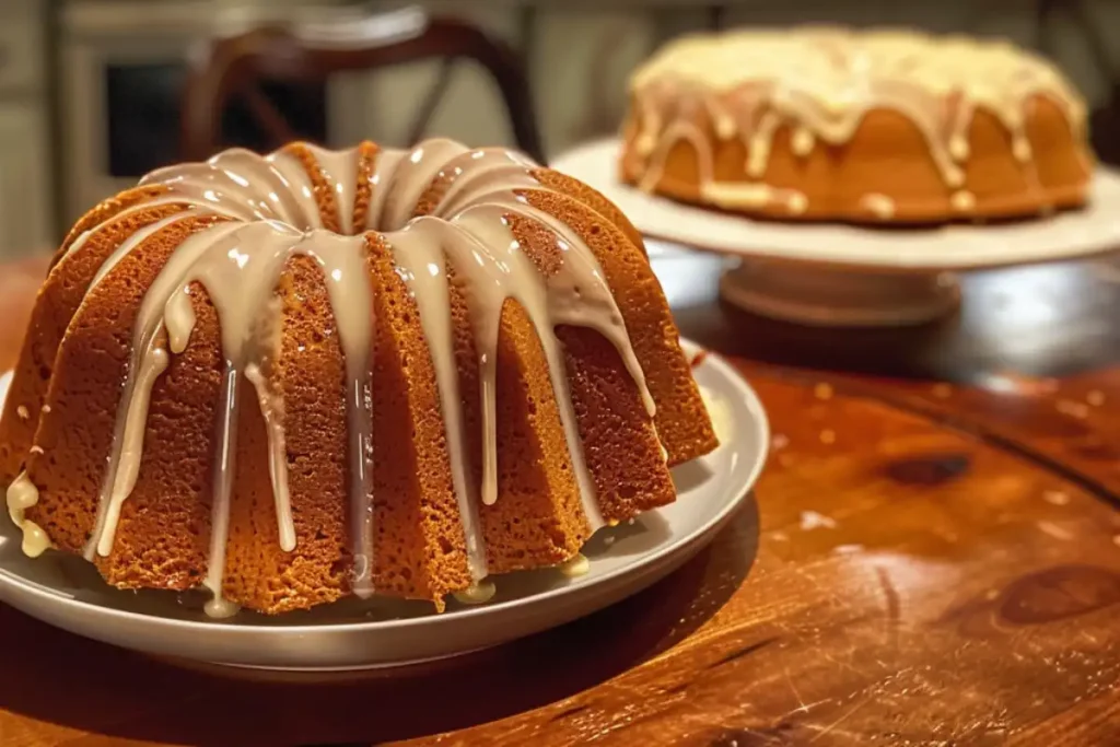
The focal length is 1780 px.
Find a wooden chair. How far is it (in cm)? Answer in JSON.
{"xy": [338, 56], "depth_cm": 217.6}
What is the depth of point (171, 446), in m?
1.171
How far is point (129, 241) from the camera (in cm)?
121.2
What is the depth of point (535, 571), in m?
1.204
